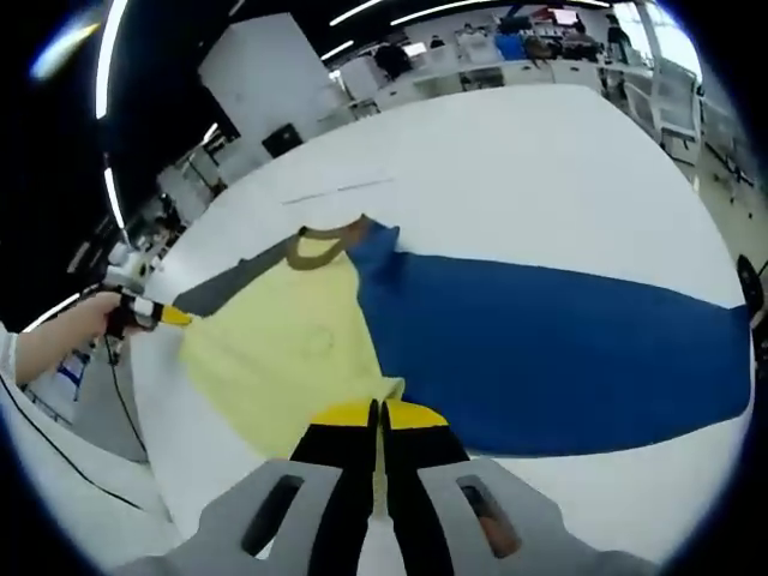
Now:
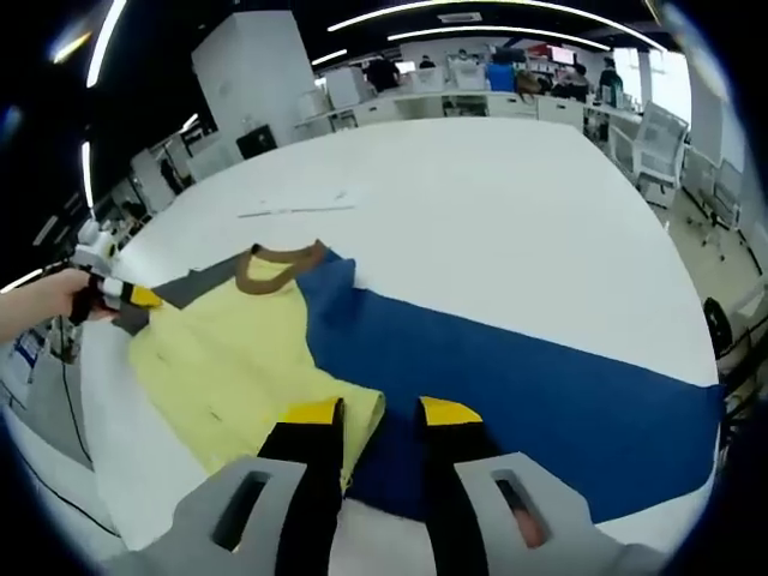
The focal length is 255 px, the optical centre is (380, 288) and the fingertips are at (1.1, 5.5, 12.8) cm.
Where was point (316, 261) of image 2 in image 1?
[362, 232]
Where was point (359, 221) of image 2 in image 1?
[400, 191]
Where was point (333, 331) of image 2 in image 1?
[383, 291]
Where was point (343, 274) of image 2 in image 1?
[389, 240]
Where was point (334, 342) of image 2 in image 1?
[384, 302]
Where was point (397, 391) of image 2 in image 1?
[445, 343]
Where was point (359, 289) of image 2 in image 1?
[401, 253]
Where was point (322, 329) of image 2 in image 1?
[373, 290]
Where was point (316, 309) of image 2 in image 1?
[366, 273]
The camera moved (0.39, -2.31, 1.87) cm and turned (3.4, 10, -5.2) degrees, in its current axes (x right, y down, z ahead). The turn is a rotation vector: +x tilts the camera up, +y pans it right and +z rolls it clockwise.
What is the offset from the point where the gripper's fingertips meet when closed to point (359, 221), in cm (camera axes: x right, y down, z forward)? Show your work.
Same point in image 1: (400, 191)
Lens distortion: too large to triangulate
Depth by eye ≈ 29.7 cm
Right of the camera ≈ -2.5 cm
Down from the camera ≈ -8.0 cm
From the fingertips = (right, down, depth) − fingertips = (-2.5, -8.0, 29.7) − (1.1, 5.5, 12.8) = (-3.6, -13.5, 16.9) cm
Between the fingers? no
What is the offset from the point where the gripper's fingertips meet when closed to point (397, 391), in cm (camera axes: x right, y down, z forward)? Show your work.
Same point in image 1: (445, 343)
Lens distortion: too large to triangulate
Depth by eye ≈ 14.2 cm
Right of the camera ≈ 1.0 cm
Down from the camera ≈ 6.1 cm
From the fingertips = (right, down, depth) − fingertips = (1.0, 6.1, 14.2) − (1.1, 5.5, 12.8) = (-0.1, 0.6, 1.4) cm
Between the fingers? maybe
